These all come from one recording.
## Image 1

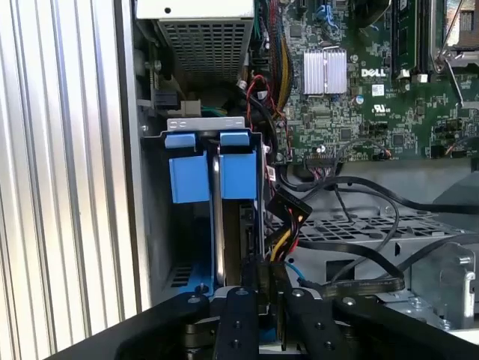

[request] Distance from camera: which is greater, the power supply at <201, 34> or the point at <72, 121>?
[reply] point at <72, 121>
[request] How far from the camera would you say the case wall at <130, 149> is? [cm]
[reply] 15.8
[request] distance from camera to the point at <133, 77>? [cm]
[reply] 15.4
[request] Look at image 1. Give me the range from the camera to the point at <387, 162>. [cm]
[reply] 33.1
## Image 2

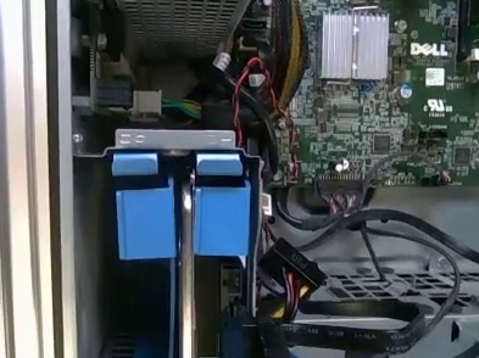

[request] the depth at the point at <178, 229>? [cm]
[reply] 18.7
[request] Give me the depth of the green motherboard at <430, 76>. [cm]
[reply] 33.4
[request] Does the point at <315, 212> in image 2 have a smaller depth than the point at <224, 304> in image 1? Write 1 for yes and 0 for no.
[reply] 0
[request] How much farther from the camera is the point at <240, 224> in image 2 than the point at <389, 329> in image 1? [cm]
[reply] 10.1
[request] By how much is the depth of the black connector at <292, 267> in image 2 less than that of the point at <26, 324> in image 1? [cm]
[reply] 13.7
